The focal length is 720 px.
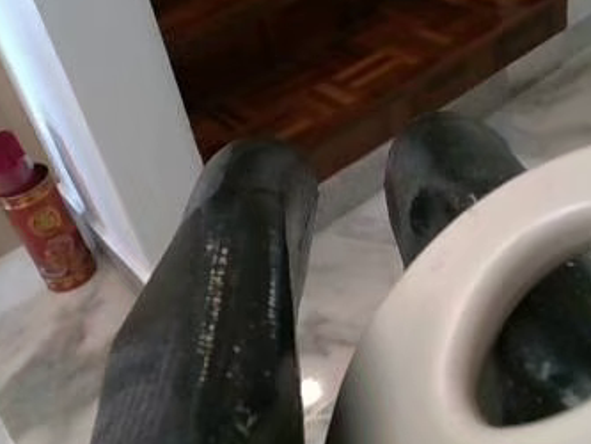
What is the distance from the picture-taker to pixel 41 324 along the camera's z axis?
4.309 feet

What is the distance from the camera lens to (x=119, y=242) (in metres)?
1.27

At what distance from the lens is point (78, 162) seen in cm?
121.3

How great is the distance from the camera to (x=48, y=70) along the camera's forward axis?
3.492 ft

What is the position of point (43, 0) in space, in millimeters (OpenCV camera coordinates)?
(-342, -300, 941)

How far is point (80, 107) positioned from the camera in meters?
1.02

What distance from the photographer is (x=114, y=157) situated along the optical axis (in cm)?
107.7

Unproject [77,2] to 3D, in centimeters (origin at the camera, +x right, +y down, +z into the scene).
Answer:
(-30.2, -30.3, 96.1)

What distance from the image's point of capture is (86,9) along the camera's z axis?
0.97 metres

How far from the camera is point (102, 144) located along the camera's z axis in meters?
1.06

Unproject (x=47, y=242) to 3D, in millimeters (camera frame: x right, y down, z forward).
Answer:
(-458, 37, 1300)

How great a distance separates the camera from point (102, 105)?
103.5 centimetres
